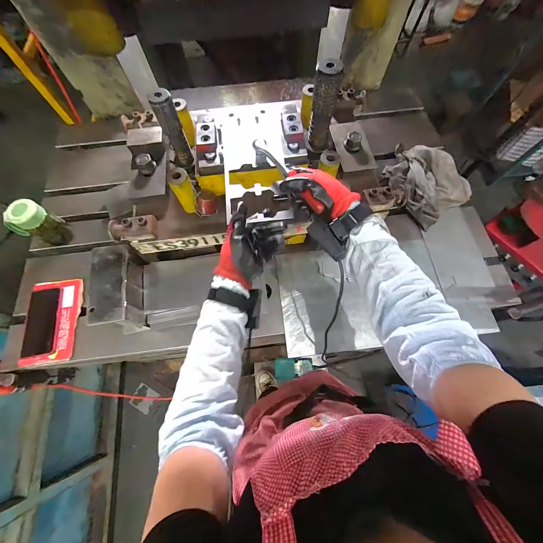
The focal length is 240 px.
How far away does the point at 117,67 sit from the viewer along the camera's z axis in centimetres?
74.8

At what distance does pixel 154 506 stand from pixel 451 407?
0.301m

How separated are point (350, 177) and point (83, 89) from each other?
0.871 meters

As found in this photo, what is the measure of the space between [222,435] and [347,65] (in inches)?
42.00

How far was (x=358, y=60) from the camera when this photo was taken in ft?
2.623

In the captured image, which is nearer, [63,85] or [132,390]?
[63,85]

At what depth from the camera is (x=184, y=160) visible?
1.811ft

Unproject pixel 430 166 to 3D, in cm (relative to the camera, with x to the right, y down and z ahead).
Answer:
(45.8, -30.5, 70.2)

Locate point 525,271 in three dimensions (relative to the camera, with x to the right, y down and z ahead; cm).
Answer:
(102.7, -0.1, 98.3)

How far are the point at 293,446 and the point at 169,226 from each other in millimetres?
469

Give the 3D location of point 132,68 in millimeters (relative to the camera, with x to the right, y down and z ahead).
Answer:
(-510, -746, 894)

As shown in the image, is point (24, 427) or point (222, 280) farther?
point (24, 427)

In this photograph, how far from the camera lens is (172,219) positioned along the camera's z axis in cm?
54.2

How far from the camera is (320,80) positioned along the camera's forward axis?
17.00 inches

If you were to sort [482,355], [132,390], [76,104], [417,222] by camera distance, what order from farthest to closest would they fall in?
[132,390] → [76,104] → [417,222] → [482,355]

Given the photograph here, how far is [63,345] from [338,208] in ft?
2.260

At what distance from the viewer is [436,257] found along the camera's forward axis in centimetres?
64.0

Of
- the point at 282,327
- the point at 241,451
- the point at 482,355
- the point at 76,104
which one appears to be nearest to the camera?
the point at 482,355

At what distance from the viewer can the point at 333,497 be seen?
0.617 ft

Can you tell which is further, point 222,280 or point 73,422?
point 73,422

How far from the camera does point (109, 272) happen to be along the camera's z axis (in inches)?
19.81

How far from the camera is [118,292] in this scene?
1.610 ft

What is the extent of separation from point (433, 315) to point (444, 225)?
0.490m
